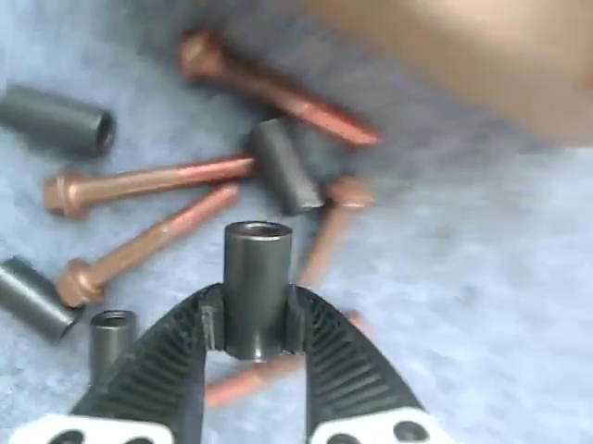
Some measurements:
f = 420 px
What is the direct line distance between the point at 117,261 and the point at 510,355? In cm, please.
It's about 16.1cm.
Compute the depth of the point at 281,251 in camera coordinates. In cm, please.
About 11.4cm.
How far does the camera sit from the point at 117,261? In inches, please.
I'd estimate 6.1in.
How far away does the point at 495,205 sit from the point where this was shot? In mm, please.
Roughly 161mm from the viewpoint.
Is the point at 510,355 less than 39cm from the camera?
yes
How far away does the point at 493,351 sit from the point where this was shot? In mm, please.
173mm from the camera.
